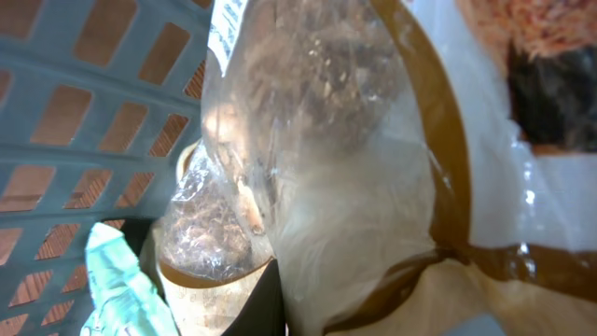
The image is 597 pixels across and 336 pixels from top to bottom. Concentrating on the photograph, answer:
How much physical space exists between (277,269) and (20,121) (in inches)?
3.80

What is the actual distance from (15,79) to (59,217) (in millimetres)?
71

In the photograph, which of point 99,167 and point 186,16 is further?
point 99,167

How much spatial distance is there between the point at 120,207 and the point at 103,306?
2.07 inches

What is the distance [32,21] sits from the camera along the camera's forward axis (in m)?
0.083

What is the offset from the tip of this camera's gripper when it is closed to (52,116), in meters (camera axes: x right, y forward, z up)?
(-0.084, 0.008, 0.052)

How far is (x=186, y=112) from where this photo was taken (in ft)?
0.465

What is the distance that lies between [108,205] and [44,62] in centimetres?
8.1

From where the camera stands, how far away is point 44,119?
102mm

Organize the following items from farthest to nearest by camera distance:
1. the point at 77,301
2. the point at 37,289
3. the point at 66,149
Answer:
the point at 77,301
the point at 37,289
the point at 66,149

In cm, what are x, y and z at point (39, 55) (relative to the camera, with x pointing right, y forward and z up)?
(-7.7, 8.9, 3.4)

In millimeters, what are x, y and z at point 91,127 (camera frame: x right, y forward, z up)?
(-80, 116, 16)

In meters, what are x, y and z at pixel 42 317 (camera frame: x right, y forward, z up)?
(-0.154, 0.179, -0.089)

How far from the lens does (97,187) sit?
0.453 feet

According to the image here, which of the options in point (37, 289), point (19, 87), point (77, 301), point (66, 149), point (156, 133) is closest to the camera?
point (19, 87)

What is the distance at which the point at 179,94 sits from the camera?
132 millimetres

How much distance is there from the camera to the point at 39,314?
6.92 inches

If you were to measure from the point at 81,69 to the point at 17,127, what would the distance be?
1.11 inches

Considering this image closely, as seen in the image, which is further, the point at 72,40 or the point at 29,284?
the point at 29,284

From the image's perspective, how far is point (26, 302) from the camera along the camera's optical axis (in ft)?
0.533

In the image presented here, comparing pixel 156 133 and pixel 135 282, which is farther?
pixel 135 282

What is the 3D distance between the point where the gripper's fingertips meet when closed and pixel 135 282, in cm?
11.3

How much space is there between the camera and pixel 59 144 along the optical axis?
0.112 metres

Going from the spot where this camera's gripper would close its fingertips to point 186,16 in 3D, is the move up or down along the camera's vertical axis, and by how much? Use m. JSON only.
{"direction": "up", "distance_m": 0.090}

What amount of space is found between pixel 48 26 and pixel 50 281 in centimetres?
14.2

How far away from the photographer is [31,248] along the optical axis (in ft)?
0.455
